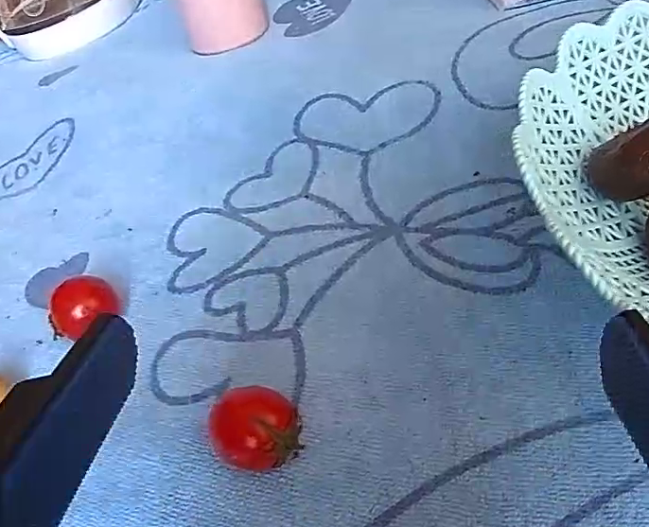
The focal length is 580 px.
Q1. Report the depth value at the surface at x=11, y=458.
1: 7.3 centimeters
2: 1.8 centimeters
3: 0.9 centimeters
4: 3.6 centimeters
A1. 1

Q2. Given the surface at x=93, y=279 and the surface at x=632, y=494, return the one farther from the camera.
1: the surface at x=632, y=494
2: the surface at x=93, y=279
A2. 2

Q3. The surface at x=150, y=395: less than 10 centimeters from camera?
1: Yes
2: No
A3. 2

Q4. Which one is deeper in the image, the surface at x=233, y=221 or the surface at x=311, y=79?
1: the surface at x=311, y=79
2: the surface at x=233, y=221
A4. 1

Q5. Along the viewing direction, how far away is the surface at x=475, y=411?
1: 9.5 centimeters
2: 17.5 centimeters
A5. 2

Q6. I want to know how far the surface at x=311, y=79 is from the surface at x=632, y=494.
1: 15.8 centimeters
2: 28.3 centimeters
A6. 2

